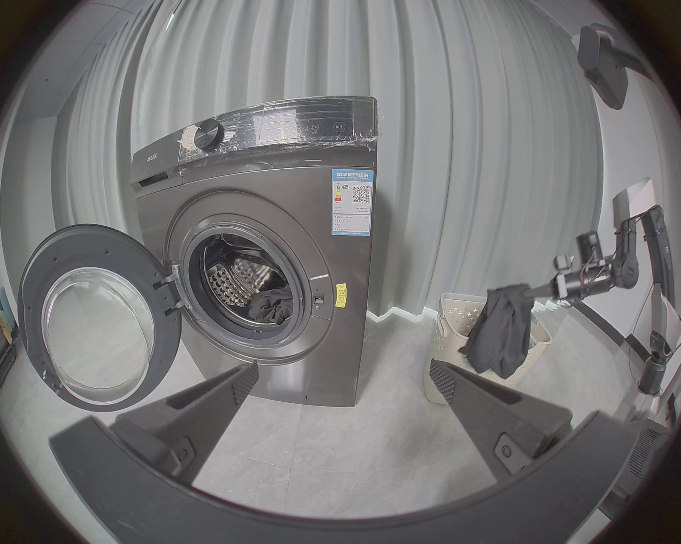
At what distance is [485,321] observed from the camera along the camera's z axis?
38.6 centimetres

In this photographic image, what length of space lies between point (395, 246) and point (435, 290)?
39.8 cm

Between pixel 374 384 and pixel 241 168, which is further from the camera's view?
pixel 374 384

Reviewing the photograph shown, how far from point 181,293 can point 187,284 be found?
2.13 inches

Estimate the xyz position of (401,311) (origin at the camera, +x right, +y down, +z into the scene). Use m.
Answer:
(0.377, 0.249, 1.091)

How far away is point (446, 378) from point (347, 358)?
40.1 cm

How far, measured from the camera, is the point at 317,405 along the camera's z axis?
0.56 m

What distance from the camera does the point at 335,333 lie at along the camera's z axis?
0.41 m

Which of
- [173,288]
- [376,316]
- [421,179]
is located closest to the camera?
[173,288]

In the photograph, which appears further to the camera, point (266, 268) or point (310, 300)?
point (266, 268)

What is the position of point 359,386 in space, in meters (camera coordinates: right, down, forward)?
(0.077, 0.453, 0.649)

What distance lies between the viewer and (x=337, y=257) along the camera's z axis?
0.33 meters

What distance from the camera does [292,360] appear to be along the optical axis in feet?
1.51

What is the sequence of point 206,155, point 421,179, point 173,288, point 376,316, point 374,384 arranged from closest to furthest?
point 206,155, point 173,288, point 374,384, point 421,179, point 376,316

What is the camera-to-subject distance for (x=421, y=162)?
766mm

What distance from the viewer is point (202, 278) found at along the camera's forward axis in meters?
0.44

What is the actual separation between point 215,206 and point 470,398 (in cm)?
44.0

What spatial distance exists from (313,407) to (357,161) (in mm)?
740

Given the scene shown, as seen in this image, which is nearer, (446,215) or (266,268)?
(266,268)

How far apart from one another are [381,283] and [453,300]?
0.40 meters

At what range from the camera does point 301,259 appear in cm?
34.9

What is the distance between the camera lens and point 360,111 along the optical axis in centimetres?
23.0

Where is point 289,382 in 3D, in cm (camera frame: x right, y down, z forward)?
(-15.6, 34.4, 50.2)
